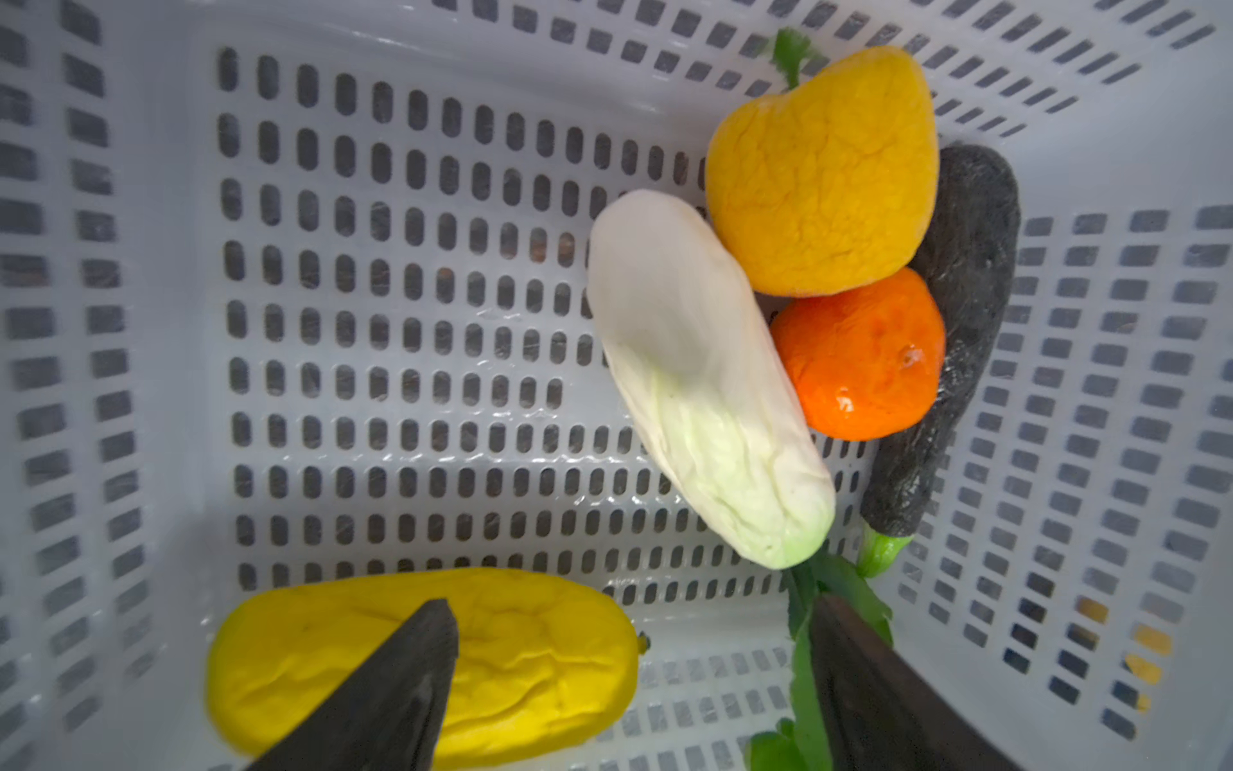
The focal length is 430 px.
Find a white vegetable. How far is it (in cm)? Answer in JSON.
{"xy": [704, 383], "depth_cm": 12.0}
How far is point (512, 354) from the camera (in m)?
0.150
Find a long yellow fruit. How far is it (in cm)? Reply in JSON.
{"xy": [546, 670], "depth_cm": 12.4}
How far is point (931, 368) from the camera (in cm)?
14.0
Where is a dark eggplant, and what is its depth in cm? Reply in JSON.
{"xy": [965, 255], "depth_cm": 15.1}
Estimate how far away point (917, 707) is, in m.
0.064
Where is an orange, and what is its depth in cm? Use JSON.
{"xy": [858, 341], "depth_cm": 13.4}
